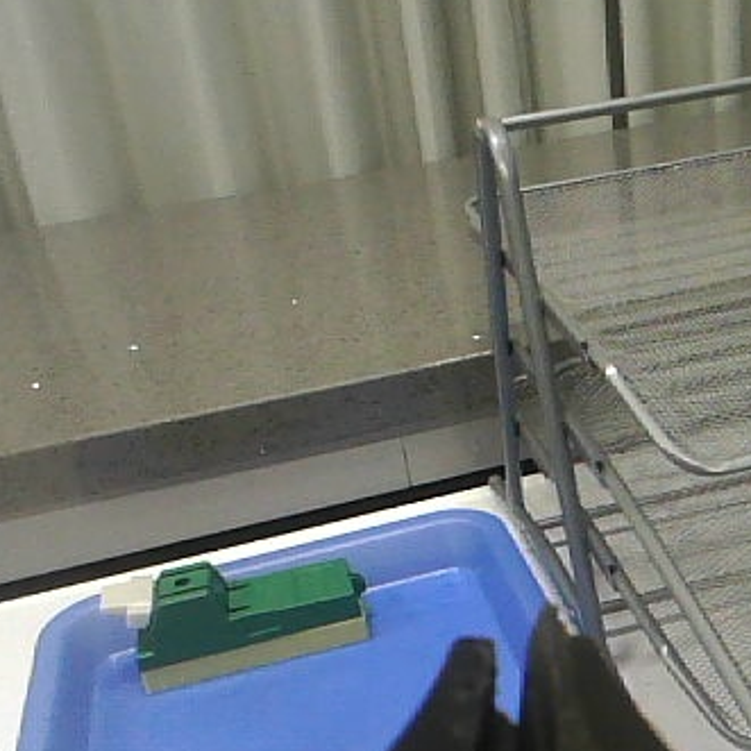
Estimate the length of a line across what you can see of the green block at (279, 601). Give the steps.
True size ≈ 11.9 cm
Edge pixels: (139, 637), (363, 581)
Size in the image = √((363 - 139)² + (637 - 581)²) = 231 px
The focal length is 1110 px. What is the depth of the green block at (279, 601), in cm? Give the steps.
Depth = focal length × true size / size in the image = 1110 × 11.9 / 231 = 57.2 cm
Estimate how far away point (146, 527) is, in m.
0.71
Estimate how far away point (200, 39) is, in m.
1.18
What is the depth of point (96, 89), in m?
1.20
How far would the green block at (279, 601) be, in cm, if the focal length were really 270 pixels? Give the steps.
Depth = focal length × true size / size in the image = 270 × 11.9 / 231 = 13.9 cm
